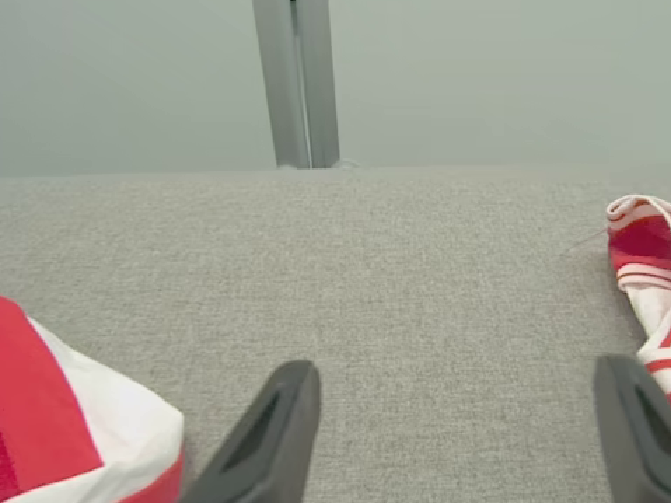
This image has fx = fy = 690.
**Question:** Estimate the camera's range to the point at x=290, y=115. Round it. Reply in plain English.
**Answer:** Measured from the camera, the point at x=290, y=115 is 81 cm away.

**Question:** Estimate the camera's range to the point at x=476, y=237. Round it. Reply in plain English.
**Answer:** Measured from the camera, the point at x=476, y=237 is 37 cm away.

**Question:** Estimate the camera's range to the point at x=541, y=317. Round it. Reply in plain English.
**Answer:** Measured from the camera, the point at x=541, y=317 is 30 cm away.

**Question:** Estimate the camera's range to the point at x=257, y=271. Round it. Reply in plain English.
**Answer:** Measured from the camera, the point at x=257, y=271 is 35 cm away.

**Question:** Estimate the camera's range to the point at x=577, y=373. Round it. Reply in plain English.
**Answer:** Measured from the camera, the point at x=577, y=373 is 27 cm away.

